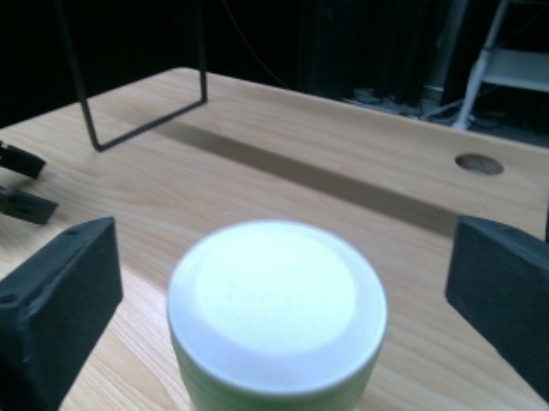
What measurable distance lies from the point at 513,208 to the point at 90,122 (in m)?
0.376

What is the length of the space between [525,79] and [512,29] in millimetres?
262

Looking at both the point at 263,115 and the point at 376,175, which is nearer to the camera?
the point at 376,175

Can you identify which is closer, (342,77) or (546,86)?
(546,86)

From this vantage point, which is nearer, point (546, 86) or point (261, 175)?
point (261, 175)

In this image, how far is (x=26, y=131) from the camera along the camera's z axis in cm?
39.8

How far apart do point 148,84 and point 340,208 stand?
14.73 inches

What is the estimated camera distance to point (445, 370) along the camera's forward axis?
0.188 m

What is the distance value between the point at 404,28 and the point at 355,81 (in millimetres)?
407

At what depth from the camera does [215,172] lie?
33.6 cm

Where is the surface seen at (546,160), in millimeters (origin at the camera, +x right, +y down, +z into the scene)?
(255, -43, 369)

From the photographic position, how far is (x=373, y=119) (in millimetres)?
442

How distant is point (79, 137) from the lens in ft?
1.263

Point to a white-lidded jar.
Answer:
(275, 312)

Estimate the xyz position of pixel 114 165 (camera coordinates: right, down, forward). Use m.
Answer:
(-0.151, -0.038, 0.341)

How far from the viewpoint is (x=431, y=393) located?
0.178m

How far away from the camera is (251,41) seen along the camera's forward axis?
1491mm

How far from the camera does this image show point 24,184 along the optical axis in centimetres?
31.2
